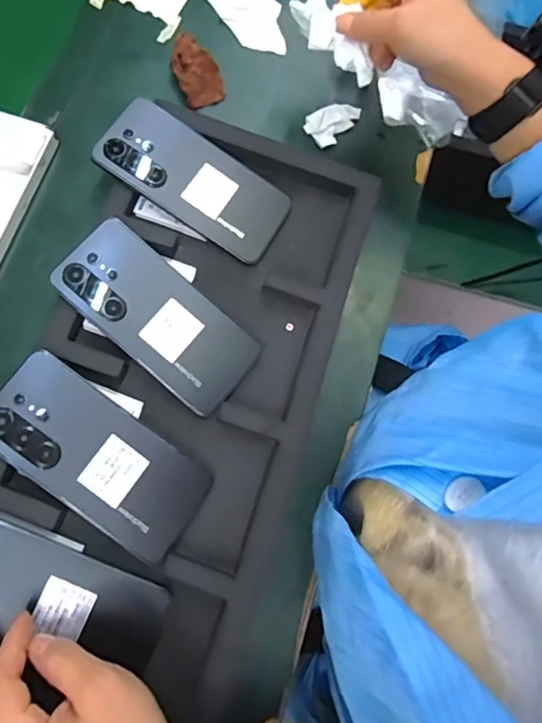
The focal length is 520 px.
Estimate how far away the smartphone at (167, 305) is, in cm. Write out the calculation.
Opposite edges: (77, 246), (235, 388)
Real size across the line of sight ≈ 17.0 cm
Size in the image = √((235 − 77)² + (388 − 246)²) = 212 px
Depth = focal length × real size / size in the image = 520 × 17.0 / 212 = 41.7 cm
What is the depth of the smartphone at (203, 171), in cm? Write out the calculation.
Opposite edges: (111, 125), (273, 239)
Real size across the line of sight ≈ 17.2 cm
Size in the image = √((273 − 111)² + (239 − 125)²) = 198 px
Depth = focal length × real size / size in the image = 520 × 17.2 / 198 = 45.2 cm
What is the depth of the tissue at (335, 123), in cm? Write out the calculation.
Opposite edges: (317, 147), (358, 108)
Real size across the line of sight ≈ 5.5 cm
Size in the image = √((358 − 317)² + (147 − 108)²) = 57 px
Depth = focal length × real size / size in the image = 520 × 5.5 / 57 = 50.2 cm
